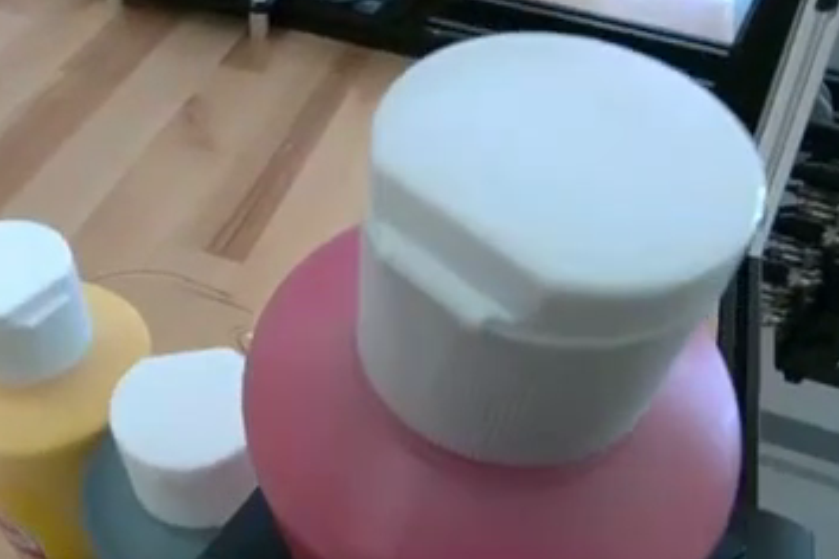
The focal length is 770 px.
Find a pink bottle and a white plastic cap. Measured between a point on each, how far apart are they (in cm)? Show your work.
Pink bottle: pixel (496, 432), depth ≈ 6.6 cm
White plastic cap: pixel (174, 403), depth ≈ 13.5 cm
Difference across the image ≈ 4.5 cm
Depth difference = 13.5 - 6.6 = 6.9 cm
Distance = √(difference across the image² + depth difference²) = √(4.5² + 6.9²) = 8.2 cm
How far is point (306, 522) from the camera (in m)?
0.073
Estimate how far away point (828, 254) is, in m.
0.543
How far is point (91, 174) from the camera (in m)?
0.421
